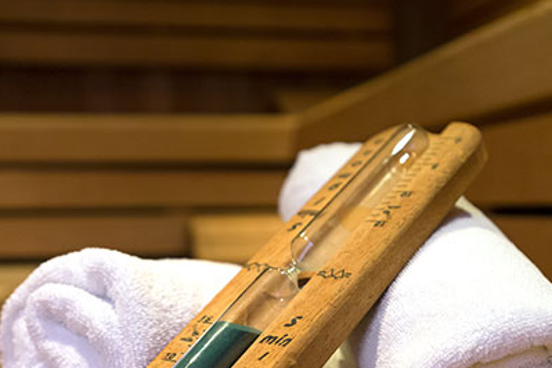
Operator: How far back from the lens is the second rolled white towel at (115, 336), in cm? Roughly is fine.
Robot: 66 cm
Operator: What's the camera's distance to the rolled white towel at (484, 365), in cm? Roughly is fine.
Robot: 59 cm
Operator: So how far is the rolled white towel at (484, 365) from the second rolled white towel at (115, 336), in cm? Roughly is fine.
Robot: 20 cm
